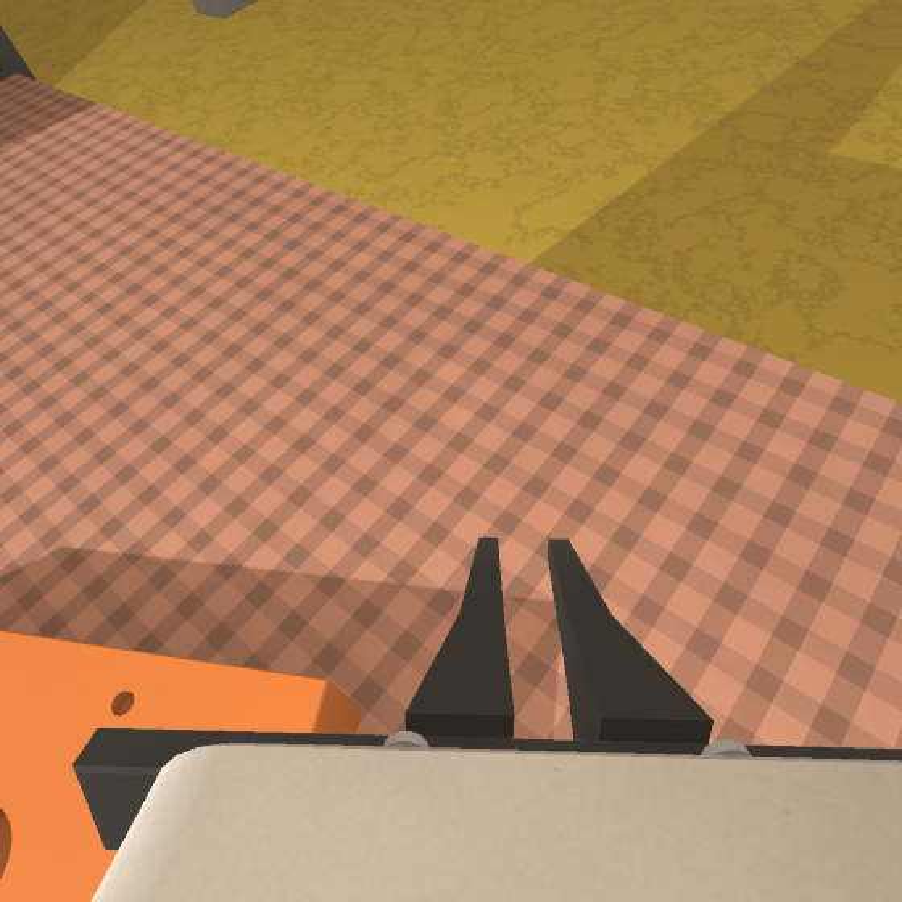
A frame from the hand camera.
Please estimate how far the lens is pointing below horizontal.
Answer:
54 deg
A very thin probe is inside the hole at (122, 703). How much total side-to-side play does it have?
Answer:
6 mm
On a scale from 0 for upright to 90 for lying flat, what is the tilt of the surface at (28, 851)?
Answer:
90 deg
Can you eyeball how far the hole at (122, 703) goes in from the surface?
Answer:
5 mm
